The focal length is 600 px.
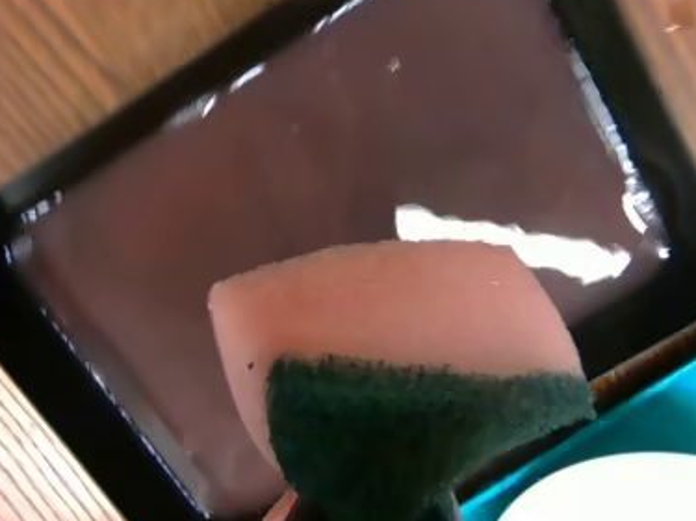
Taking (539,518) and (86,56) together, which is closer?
(86,56)

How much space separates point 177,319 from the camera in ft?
0.90

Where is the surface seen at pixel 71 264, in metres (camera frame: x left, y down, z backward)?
(0.122, 0.002, -0.269)

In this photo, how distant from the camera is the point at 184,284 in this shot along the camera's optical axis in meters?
0.27

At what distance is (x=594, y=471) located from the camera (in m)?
0.28

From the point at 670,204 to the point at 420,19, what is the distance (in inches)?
5.15

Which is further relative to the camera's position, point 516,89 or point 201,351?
point 201,351

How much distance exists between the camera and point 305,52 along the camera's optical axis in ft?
0.83

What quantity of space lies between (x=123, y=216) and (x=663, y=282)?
24.1 cm

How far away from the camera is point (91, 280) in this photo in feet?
0.89

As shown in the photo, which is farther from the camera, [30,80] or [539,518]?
[539,518]

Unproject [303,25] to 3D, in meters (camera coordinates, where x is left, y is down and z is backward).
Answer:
(0.018, -0.096, -0.250)

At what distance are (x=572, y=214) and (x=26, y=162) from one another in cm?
23.9

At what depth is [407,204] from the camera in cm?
26.5

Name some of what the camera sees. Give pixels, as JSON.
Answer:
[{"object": "sponge", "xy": [390, 317]}]

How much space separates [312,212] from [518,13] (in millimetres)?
119

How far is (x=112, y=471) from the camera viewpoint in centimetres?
25.7

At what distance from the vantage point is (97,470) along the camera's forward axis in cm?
24.9
